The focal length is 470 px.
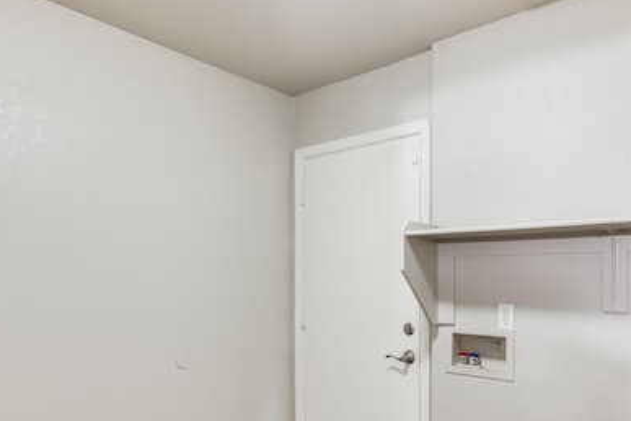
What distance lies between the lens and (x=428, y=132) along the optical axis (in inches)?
97.7

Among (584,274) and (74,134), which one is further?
(74,134)

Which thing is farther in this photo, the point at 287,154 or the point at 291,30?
the point at 287,154

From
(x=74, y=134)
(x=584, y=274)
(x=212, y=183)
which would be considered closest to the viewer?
(x=584, y=274)

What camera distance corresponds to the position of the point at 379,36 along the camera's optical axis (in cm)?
241

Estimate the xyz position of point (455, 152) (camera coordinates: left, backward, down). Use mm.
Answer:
(-690, -2315, -276)

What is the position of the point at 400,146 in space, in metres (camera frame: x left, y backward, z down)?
(-0.47, -2.60, -0.34)

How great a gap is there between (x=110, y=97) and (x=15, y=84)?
38 centimetres

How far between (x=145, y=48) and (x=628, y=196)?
2298mm

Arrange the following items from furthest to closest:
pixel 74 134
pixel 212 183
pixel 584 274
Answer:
pixel 212 183
pixel 74 134
pixel 584 274

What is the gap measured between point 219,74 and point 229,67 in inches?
2.6

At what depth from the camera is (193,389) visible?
98.2 inches

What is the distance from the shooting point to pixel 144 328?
234cm

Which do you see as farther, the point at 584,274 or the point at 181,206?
the point at 181,206

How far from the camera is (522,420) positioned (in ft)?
6.37

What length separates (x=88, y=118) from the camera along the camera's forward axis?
2.27 m

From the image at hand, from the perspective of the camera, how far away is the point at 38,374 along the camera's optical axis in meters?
2.00

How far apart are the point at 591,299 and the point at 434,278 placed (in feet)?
2.32

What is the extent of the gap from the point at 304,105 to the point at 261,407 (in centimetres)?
193

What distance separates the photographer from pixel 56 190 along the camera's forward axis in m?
2.14

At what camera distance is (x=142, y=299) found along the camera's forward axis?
2356 mm

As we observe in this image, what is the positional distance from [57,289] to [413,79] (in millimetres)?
2006

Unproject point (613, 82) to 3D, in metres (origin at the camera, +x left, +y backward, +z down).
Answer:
(-1.18, -1.86, -0.50)
